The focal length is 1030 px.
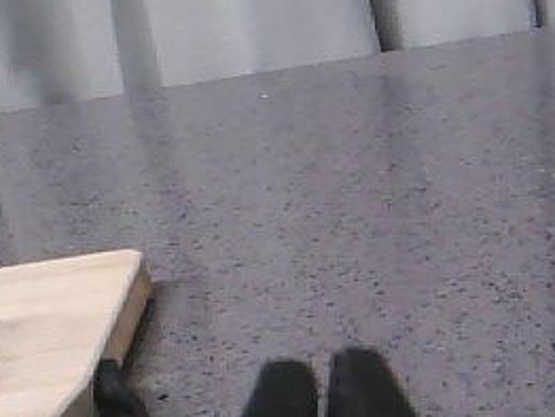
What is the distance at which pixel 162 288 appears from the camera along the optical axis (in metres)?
0.418

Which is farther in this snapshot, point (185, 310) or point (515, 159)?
point (515, 159)

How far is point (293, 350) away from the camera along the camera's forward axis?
13.88 inches

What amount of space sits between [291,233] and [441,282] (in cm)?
8.9

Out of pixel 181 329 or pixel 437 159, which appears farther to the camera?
pixel 437 159

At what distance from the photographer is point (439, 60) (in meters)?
0.662

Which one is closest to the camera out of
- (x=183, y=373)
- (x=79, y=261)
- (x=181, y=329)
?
(x=183, y=373)

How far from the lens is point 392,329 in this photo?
35.2cm

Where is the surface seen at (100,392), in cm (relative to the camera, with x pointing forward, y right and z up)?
(32.8, -5.4, -5.7)

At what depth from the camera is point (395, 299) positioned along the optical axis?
14.66 inches

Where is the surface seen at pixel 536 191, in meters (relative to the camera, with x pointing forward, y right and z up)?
(0.438, 0.111, 0.007)

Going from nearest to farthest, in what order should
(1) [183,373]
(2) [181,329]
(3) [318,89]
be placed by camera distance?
1. (1) [183,373]
2. (2) [181,329]
3. (3) [318,89]

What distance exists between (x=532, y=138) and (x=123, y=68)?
0.349 m

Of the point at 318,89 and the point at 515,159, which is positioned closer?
the point at 515,159

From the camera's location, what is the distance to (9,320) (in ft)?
1.231

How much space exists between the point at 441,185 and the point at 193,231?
114 millimetres

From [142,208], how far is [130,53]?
10.55 inches

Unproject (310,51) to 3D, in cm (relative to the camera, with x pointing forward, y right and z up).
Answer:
(71.4, 2.3, 10.9)

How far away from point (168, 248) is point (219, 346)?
0.331 feet

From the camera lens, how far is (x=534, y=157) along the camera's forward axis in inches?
18.69

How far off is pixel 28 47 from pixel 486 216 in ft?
1.388

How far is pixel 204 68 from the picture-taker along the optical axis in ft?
2.436

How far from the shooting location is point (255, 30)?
2.324ft
